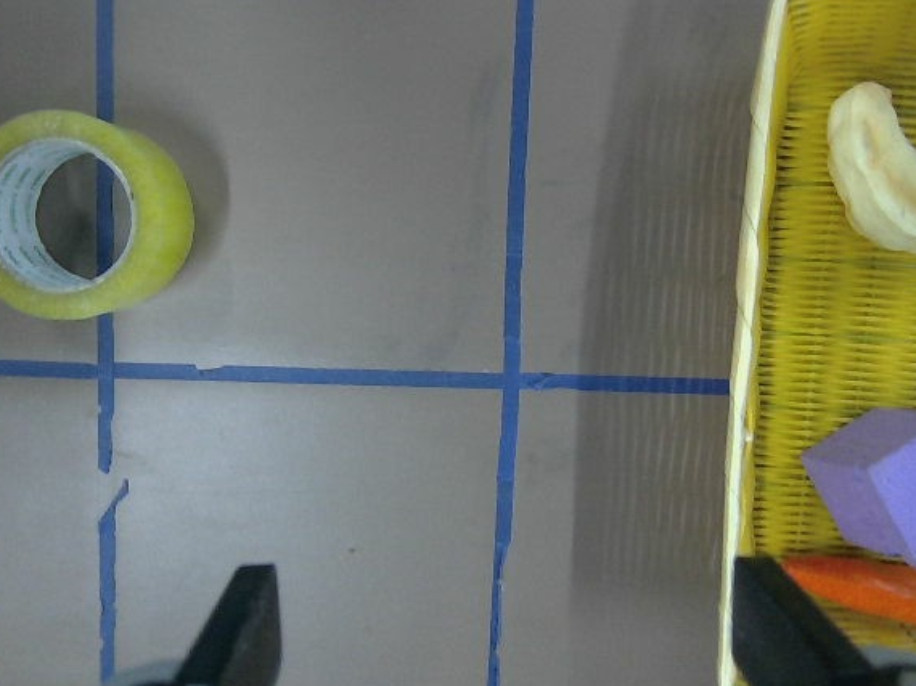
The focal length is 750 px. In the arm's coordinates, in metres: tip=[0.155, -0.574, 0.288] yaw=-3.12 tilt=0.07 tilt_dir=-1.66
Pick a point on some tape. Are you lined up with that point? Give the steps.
Tape: pixel (8, 171)
Going straight down, the gripper lands at: (466, 392)
Gap right in the image ≈ -0.240 m
Gap up in the image ≈ 0.131 m
Image right, in the arm's axes = (cos(yaw), sin(yaw)) = (cos(-3.12), sin(-3.12)) = (-1.000, -0.022)
Image up, in the arm's axes = (-sin(yaw), cos(yaw)) = (0.022, -1.000)
Move = gap right × image right + gap up × image up = -0.240 × (-1.000, -0.022) + 0.131 × (0.022, -1.000) = (0.243, -0.126) m
New position = tip + move = (0.155, -0.574) + (0.243, -0.126) = (0.398, -0.700) m
Distance to move = √(0.243² + (-0.126)²) = 0.274 m
Lined up (within 0.02 m)? 0.274 ≥ 0.02, so no
